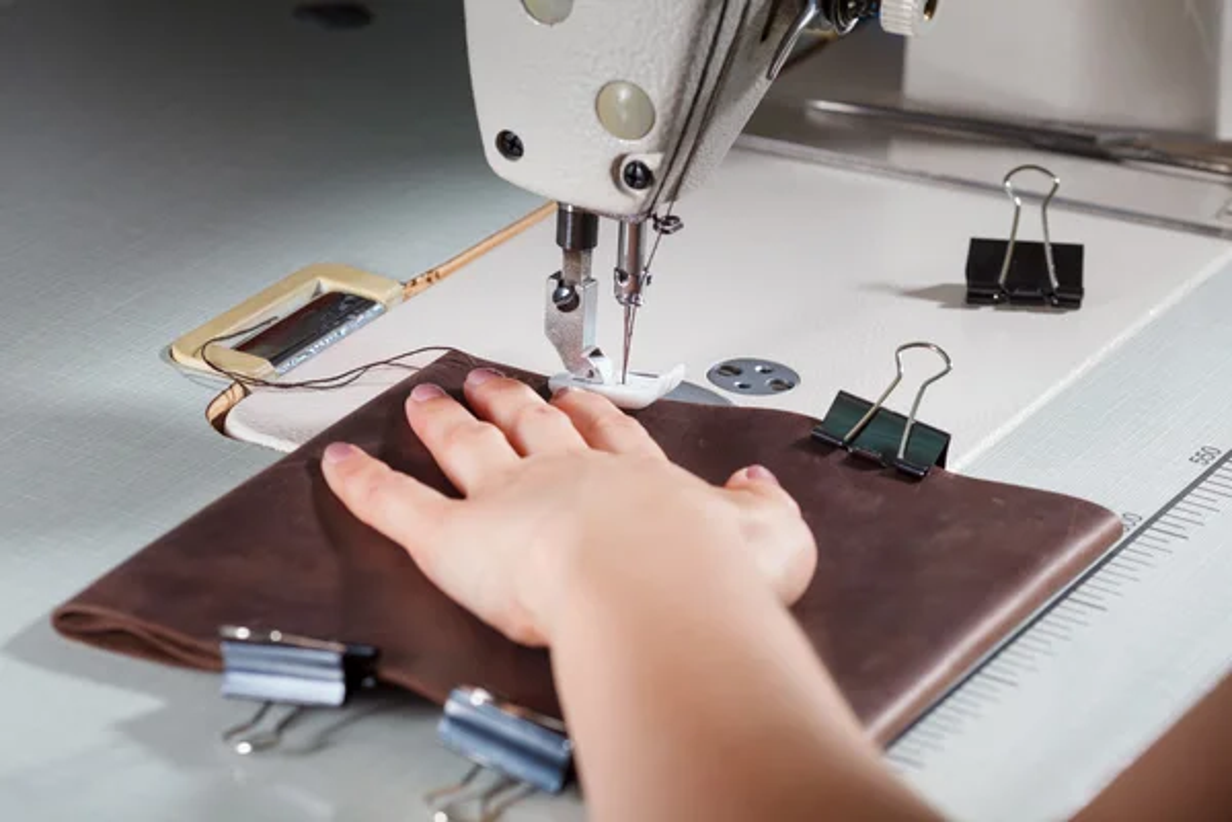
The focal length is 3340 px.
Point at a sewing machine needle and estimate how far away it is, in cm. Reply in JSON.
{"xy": [627, 340], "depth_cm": 82.1}
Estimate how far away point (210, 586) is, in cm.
73.1
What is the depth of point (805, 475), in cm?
78.1
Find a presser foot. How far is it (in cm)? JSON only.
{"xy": [627, 389], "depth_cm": 81.5}
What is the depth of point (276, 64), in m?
1.09
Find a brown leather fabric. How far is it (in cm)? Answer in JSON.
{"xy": [374, 592], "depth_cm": 72.8}
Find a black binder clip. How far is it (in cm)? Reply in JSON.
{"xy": [288, 679], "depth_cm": 70.6}
